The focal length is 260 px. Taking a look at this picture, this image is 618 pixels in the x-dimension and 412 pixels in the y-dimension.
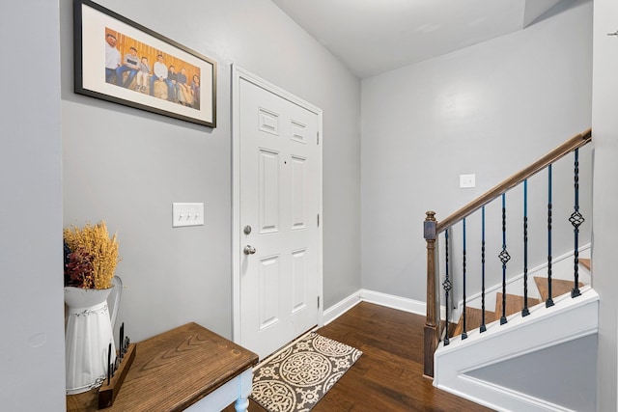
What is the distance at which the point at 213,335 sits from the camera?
130 centimetres

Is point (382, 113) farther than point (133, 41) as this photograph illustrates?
Yes

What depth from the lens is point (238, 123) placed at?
1676 mm

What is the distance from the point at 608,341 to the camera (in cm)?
115

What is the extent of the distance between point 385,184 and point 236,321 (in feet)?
6.86

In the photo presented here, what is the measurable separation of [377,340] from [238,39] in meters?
2.50

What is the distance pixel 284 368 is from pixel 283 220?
1039 millimetres

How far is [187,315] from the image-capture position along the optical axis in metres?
1.45

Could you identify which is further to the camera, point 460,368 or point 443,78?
point 443,78

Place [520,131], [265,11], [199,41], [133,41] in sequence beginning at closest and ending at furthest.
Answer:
[133,41] → [199,41] → [265,11] → [520,131]

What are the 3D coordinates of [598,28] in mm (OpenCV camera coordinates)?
(1448, -890, 1312)

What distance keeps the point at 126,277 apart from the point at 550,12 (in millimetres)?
3546

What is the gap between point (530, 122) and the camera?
2.25 m

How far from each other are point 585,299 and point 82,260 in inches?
86.7

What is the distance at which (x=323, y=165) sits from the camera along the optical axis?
250cm

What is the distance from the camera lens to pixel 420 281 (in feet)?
9.00

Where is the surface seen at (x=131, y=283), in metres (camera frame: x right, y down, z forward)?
(-0.84, 0.37, 1.24)

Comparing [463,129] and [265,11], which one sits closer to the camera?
[265,11]

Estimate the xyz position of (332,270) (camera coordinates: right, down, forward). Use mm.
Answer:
(240, 657, 2660)

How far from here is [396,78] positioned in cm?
288

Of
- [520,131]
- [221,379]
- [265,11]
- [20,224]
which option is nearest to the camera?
[20,224]

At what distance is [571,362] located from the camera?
4.48 feet

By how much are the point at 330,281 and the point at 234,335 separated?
1177 mm
